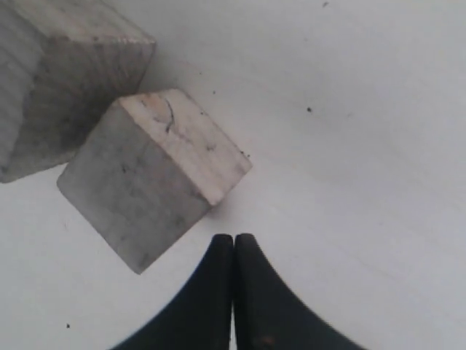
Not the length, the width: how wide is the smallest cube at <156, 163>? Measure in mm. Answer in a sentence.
Edge to edge, the smallest cube at <156, 163> spans 52 mm.
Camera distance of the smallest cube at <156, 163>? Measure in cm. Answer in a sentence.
Along the camera's viewing axis, the smallest cube at <156, 163> is 9.6 cm out.
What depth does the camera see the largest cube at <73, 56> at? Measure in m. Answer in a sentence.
The distance between the lens and the largest cube at <73, 56> is 0.096 m.
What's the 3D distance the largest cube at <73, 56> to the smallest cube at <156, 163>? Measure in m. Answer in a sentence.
As the crow flies, the largest cube at <73, 56> to the smallest cube at <156, 163> is 0.035 m.
